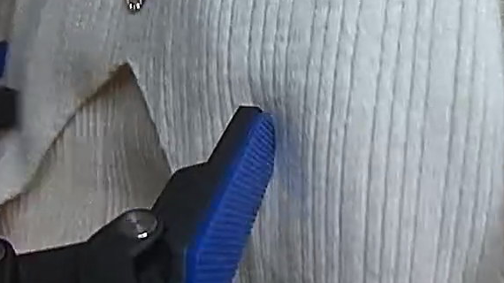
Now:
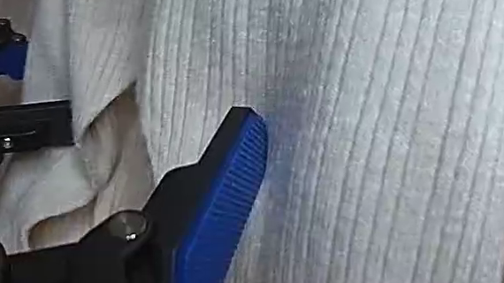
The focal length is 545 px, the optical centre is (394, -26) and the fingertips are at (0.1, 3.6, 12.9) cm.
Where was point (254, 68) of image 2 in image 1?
[252, 75]
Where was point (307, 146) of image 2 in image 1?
[323, 132]
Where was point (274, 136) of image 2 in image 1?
[281, 130]
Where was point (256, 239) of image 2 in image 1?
[275, 228]
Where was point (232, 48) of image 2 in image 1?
[228, 51]
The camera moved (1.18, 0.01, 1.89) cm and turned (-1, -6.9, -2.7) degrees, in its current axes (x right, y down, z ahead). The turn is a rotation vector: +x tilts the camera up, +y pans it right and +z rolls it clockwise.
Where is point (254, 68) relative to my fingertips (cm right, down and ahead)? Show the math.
Same point in image 1: (252, 75)
Lens distortion: small
Without the rotation = (252, 75) rotated by (1, 6.9, 2.7) degrees = (316, 58)
Shift in x = 316 − 254 = 62 px
Pixels from centre = 316 − 394 = -78 px
Depth = (focal length × move right − pixels from centre × move ahead) ÷ shift = (545 × 1.18 − (-78) × 1.89) ÷ 62 = (643.1 − (-147.42)) ÷ 62 = 790.52 ÷ 62 = 12.8 cm
Right of the camera ≈ -3.4 cm
Down from the camera ≈ 2.3 cm
From the fingertips = (right, down, depth) − fingertips = (-3.4, 2.3, 12.8) − (0.1, 3.6, 12.9) = (-3.5, -1.3, -0.1) cm
If I closed now, would that point be between the fingertips? maybe
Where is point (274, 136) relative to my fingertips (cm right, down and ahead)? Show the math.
Same point in image 1: (281, 130)
Lens distortion: small
Without the rotation = (281, 130) rotated by (1, 6.9, 2.7) degrees = (342, 113)
Shift in x = 342 − 274 = 68 px
Pixels from centre = 342 − 394 = -52 px
Depth = (focal length × move right − pixels from centre × move ahead) ÷ shift = (545 × 1.18 − (-52) × 1.89) ÷ 68 = (643.1 − (-98.28)) ÷ 68 = 741.38 ÷ 68 = 10.9 cm
Right of the camera ≈ -2.5 cm
Down from the camera ≈ 3.4 cm
From the fingertips = (right, down, depth) − fingertips = (-2.5, 3.4, 10.9) − (0.1, 3.6, 12.9) = (-2.6, -0.2, -2.0) cm
If I closed now, would that point be between the fingertips? maybe
